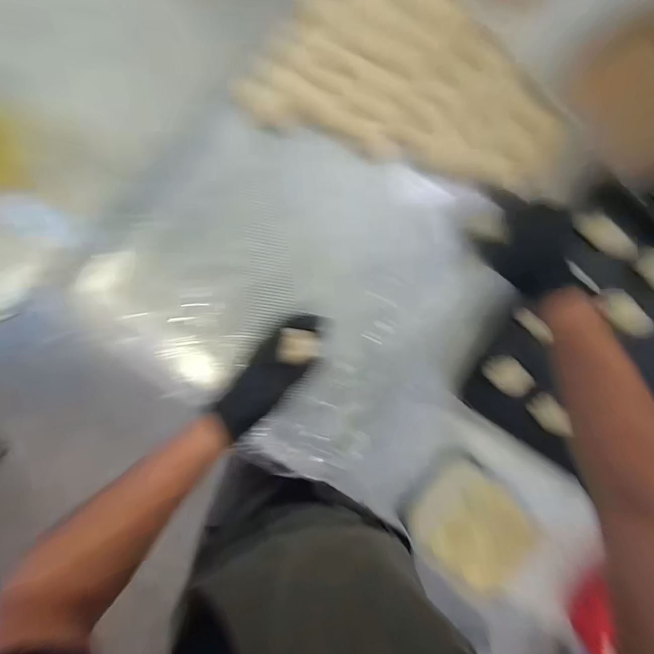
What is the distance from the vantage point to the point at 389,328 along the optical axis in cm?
51.4

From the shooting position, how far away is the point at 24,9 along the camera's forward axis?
1.593 feet

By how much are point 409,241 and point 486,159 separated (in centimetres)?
14.0

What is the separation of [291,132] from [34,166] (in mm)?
362

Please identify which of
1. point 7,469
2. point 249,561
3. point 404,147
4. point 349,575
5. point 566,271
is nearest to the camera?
point 349,575

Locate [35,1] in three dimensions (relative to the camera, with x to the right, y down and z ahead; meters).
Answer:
(-0.382, -0.427, 0.492)

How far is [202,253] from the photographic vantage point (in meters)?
0.499

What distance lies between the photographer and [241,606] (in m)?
0.273

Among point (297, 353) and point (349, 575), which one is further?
point (297, 353)

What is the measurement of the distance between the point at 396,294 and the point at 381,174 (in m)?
0.156

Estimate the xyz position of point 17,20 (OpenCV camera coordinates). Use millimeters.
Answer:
(-398, -394, 483)

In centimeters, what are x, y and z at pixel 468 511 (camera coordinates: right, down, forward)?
(21.9, 28.5, 58.0)

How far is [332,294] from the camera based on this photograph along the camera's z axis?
1.631ft

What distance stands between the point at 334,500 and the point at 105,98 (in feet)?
2.249

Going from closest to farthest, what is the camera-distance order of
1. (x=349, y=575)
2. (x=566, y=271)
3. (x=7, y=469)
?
(x=349, y=575) → (x=566, y=271) → (x=7, y=469)

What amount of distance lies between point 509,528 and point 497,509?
0.091 ft

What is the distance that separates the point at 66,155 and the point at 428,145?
1.687 ft

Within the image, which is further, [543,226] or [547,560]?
[547,560]

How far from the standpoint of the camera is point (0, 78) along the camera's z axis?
1.561 ft

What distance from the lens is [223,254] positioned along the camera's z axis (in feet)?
1.652

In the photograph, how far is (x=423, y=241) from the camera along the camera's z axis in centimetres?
49.9

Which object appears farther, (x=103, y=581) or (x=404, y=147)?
(x=404, y=147)

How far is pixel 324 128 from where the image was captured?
1.554 ft
